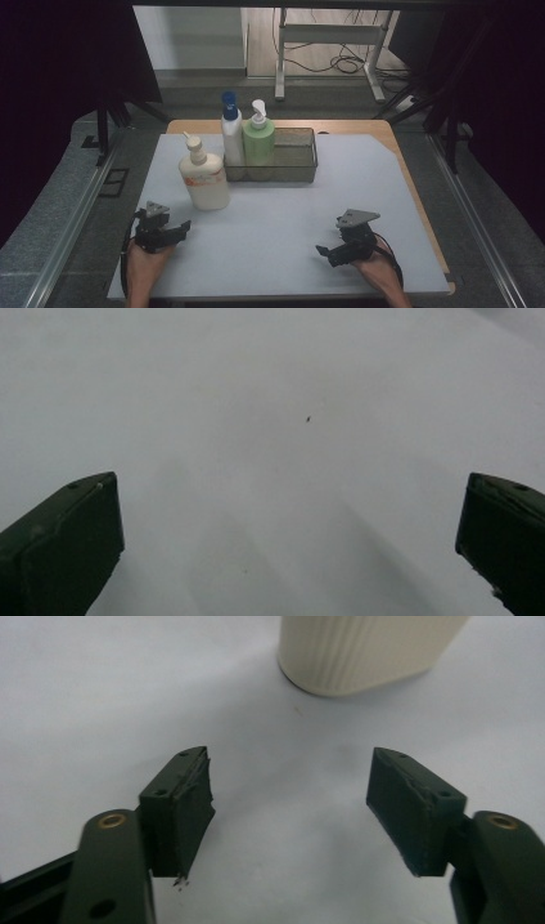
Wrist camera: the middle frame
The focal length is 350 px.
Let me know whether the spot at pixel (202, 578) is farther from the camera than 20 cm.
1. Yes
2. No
2

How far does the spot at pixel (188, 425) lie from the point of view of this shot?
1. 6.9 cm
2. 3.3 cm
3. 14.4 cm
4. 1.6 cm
3

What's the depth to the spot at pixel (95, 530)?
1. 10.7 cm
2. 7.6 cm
2

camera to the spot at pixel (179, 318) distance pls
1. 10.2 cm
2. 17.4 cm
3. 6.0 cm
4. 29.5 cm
2

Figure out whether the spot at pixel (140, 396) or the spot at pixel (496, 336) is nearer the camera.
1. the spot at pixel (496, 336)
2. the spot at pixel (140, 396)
2

